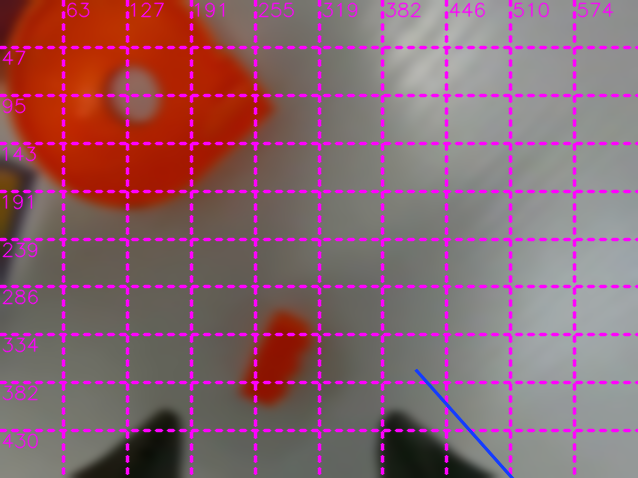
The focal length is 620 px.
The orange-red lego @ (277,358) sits 2.1 centimeters from the gripper's fingertips.
